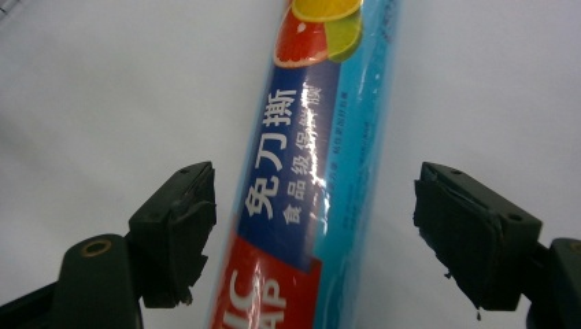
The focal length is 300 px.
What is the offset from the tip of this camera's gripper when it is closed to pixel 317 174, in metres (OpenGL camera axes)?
(0.001, 0.003, 0.004)

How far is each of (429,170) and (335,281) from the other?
0.161 feet

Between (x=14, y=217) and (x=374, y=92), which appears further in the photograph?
(x=14, y=217)

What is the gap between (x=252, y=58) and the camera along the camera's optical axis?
182mm

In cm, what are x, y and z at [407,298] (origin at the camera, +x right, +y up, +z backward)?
(5.8, -6.6, -14.5)

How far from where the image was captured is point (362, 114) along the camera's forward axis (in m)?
0.116

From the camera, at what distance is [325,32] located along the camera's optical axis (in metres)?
0.122

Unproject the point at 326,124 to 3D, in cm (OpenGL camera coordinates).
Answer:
(1.4, 1.5, -11.3)

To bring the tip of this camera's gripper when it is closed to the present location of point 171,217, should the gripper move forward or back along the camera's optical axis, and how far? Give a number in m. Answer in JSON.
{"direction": "back", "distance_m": 0.043}

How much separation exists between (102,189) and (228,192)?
79mm

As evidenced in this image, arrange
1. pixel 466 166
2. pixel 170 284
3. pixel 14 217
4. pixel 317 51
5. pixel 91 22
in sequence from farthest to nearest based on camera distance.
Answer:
pixel 91 22
pixel 14 217
pixel 466 166
pixel 317 51
pixel 170 284

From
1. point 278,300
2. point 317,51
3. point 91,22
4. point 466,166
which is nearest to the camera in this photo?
point 278,300

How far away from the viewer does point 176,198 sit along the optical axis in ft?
0.246

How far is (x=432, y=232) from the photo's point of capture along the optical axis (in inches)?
3.49

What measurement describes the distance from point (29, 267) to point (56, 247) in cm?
2.0

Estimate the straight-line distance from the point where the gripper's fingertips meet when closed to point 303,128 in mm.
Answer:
20

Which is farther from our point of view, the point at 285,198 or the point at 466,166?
the point at 466,166

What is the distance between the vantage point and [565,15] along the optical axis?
0.534ft

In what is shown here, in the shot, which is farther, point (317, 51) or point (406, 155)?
point (406, 155)

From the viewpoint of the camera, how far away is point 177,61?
0.189 meters

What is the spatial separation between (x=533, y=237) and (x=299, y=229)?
0.210 ft

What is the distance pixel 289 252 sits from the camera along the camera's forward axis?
10.3 centimetres

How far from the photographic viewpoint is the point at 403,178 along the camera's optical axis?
0.514 ft

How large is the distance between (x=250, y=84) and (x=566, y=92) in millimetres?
170

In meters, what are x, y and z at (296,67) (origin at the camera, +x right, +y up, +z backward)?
(0.003, 0.039, -0.121)

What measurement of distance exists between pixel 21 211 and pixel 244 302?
6.76 inches

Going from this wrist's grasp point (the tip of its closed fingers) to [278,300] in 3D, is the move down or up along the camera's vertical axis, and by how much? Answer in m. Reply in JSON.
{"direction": "down", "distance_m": 0.039}
